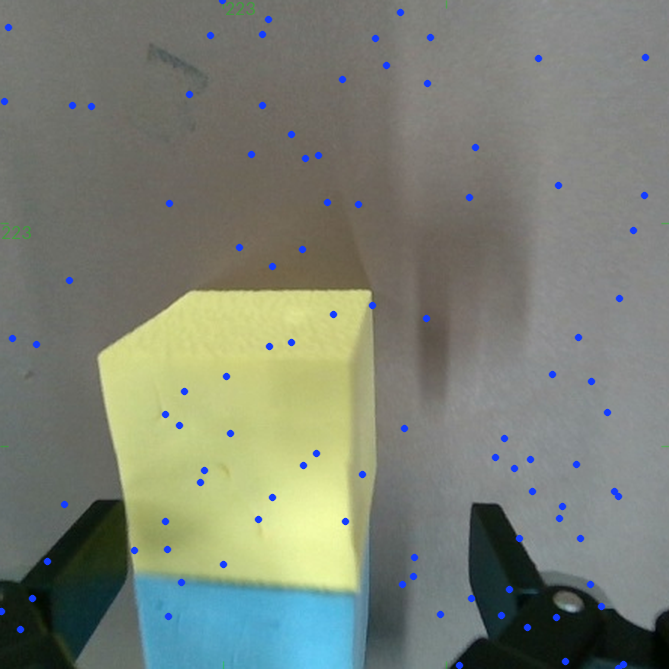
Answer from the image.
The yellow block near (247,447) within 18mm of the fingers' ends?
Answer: Nope.
